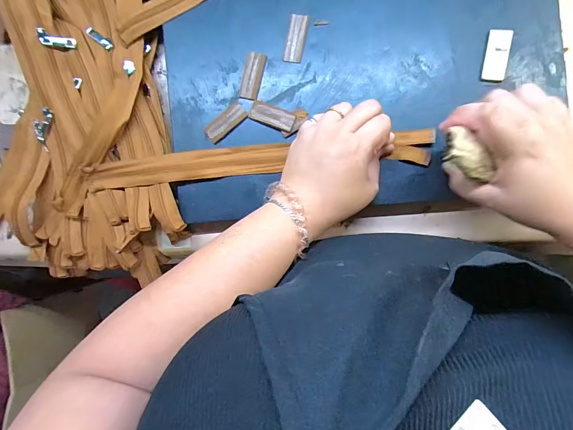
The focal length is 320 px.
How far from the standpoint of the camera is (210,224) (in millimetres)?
382

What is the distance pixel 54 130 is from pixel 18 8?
129 millimetres

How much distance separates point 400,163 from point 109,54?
1.147 ft

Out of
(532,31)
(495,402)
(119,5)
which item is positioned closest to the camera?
(495,402)

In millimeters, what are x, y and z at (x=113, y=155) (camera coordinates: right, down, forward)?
(-203, -70, 373)

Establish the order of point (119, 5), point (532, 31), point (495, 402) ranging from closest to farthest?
1. point (495, 402)
2. point (532, 31)
3. point (119, 5)

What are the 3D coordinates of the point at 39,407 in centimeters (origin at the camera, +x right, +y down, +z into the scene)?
(-15.2, 11.9, 19.5)

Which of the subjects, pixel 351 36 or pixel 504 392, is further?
pixel 351 36

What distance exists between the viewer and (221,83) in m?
0.348

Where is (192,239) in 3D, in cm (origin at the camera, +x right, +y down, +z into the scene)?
(-11.1, 2.9, 37.5)

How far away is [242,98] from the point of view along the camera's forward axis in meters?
0.343

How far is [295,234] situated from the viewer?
0.928ft

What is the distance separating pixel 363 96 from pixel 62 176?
362 mm

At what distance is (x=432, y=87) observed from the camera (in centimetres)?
32.3

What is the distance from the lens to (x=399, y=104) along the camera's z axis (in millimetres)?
327

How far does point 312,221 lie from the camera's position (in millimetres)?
290

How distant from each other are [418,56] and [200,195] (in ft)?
0.889

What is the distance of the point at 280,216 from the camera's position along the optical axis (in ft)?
0.927

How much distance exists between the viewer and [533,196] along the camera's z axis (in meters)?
0.255

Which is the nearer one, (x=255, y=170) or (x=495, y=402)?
(x=495, y=402)

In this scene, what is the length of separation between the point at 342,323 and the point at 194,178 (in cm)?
24.2

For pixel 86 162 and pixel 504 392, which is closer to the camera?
pixel 504 392

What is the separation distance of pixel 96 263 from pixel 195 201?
0.491 feet
